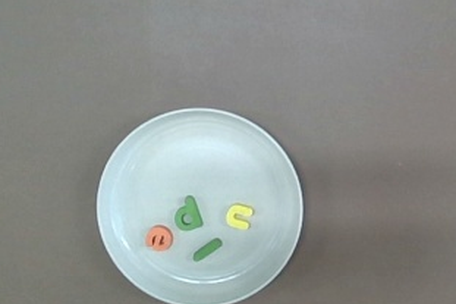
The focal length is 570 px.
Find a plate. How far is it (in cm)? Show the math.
Position in the image: (198, 197)
Edge pixels: (97, 208), (302, 208)
Size in the image = 302 - 97 = 205 px
Real size ≈ 19.9 cm
Distance from the camera = focal length × real size / size in the image = 570 × 19.9 / 205 = 55.3 cm
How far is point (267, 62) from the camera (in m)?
0.561
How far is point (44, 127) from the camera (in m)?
0.562
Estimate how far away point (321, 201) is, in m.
0.576
